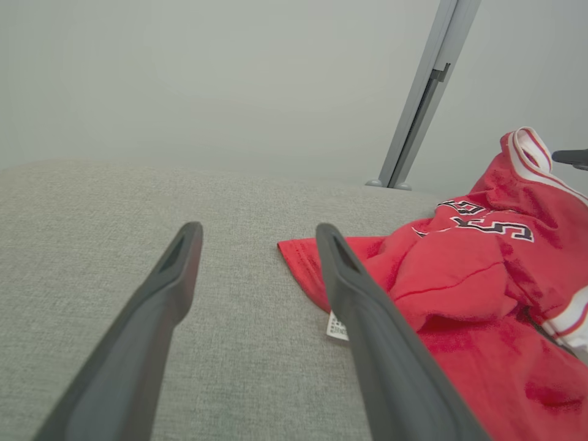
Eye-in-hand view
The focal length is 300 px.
the camera and pixel <342, 135> more than 30 cm apart? (yes/no)
Yes
the camera and pixel <211, 141> more than 200 cm apart? (yes/no)
No
the camera and the metal post at pixel <422, 92> more than 120 cm apart? (yes/no)
No
the camera and the garment at pixel <458, 275> more than 30 cm apart? (yes/no)
No
